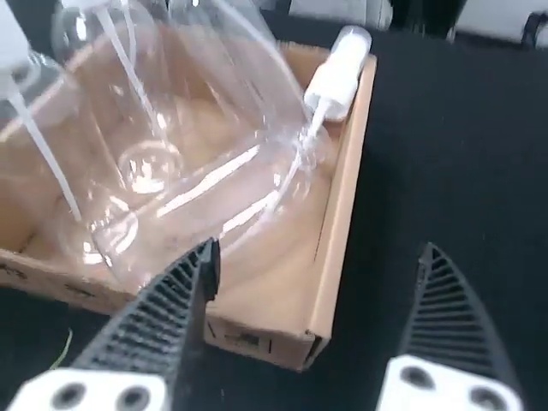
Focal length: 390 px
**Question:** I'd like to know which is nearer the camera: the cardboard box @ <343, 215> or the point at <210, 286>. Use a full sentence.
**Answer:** Between the cardboard box @ <343, 215> and the point at <210, 286>, the one that comes first in depth is the point at <210, 286>.

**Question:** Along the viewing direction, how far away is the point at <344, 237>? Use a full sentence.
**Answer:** In this image, the depth of the point at <344, 237> is roughly 5.7 inches.

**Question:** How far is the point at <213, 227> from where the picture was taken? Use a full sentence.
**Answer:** By my estimate, the point at <213, 227> is 8.0 inches from the camera.

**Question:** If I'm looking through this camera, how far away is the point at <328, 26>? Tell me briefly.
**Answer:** The depth of the point at <328, 26> is 12.8 inches.

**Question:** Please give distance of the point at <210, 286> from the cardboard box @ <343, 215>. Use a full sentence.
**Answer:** The 3D distance between the point at <210, 286> and the cardboard box @ <343, 215> comes to 2.4 inches.

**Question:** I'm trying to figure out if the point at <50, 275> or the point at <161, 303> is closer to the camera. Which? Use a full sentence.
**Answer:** The point at <50, 275> and the point at <161, 303> differ in depth, and the closer of them is the point at <161, 303>.

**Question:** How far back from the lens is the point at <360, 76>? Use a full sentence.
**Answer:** Looking through the camera, the point at <360, 76> is about 7.9 inches away.

